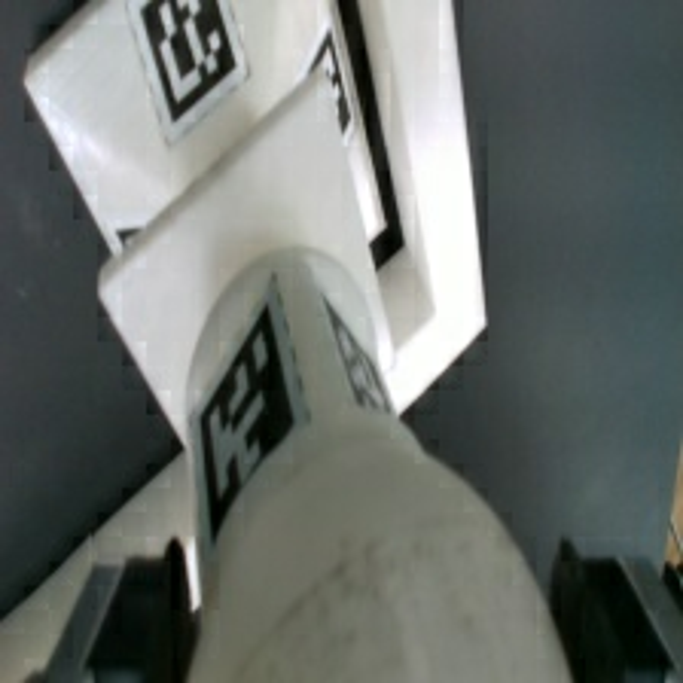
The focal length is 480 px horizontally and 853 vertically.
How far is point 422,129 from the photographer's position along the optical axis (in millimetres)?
154

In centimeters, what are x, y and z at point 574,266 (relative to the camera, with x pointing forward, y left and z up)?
(24.7, -11.7, 2.0)

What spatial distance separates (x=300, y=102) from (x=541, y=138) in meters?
0.142

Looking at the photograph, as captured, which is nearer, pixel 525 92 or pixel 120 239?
pixel 120 239

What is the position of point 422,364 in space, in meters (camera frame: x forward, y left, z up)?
(0.189, -0.030, -0.006)

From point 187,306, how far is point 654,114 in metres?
0.224

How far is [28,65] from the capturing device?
136mm

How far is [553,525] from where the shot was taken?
0.331 m

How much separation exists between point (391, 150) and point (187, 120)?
0.068 meters

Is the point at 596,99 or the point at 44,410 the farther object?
the point at 596,99

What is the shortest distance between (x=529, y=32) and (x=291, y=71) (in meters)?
0.102

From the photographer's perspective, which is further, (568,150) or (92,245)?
(568,150)

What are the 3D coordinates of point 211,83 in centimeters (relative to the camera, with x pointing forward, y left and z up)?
(14.1, 3.9, 4.2)

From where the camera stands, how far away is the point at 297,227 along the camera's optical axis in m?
0.117

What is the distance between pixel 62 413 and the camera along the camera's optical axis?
0.583 feet

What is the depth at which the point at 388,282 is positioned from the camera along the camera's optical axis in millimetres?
190

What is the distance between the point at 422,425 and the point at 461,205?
0.094m

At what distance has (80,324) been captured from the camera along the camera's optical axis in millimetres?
169

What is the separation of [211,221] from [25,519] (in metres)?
0.133

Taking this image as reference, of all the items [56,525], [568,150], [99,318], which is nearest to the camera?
[99,318]

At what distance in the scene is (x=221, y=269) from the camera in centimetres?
11.5

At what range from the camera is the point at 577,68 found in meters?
0.205

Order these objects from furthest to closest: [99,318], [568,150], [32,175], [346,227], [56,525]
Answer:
[568,150] > [56,525] > [99,318] > [32,175] > [346,227]
